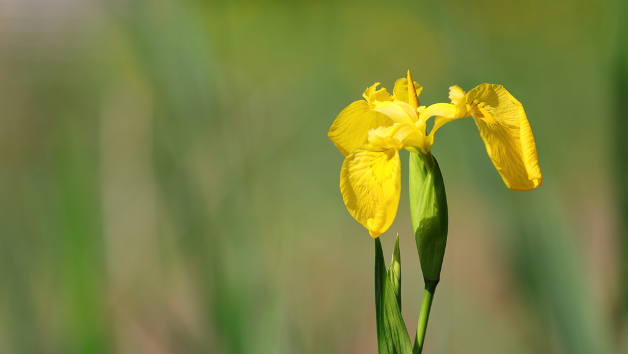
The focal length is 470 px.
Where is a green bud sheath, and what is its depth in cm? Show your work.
Pixel: (428, 213)
Endpoints: (423, 155), (435, 284)
Size in the image = sqrt((435 - 423)**2 + (284 - 155)**2) = 130 px
Physical size ~ 5.0 cm
Distance from the camera = focal length * physical size / size in the image = 470 * 5.0 / 130 = 18.1 cm
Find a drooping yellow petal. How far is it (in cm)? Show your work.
Pixel: (505, 135)
Endpoints: (482, 83), (530, 188)
Size in the image = sqrt((530 - 482)**2 + (188 - 83)**2) = 115 px
Physical size ~ 4.5 cm
Distance from the camera = focal length * physical size / size in the image = 470 * 4.5 / 115 = 18.4 cm
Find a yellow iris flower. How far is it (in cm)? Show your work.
Pixel: (407, 131)
Endpoints: (344, 159), (527, 121)
Size in the image = sqrt((527 - 344)**2 + (159 - 121)**2) = 187 px
Physical size ~ 7.3 cm
Distance from the camera = focal length * physical size / size in the image = 470 * 7.3 / 187 = 18.3 cm
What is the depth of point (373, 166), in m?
0.176
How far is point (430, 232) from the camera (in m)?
0.179
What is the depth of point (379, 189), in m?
0.170
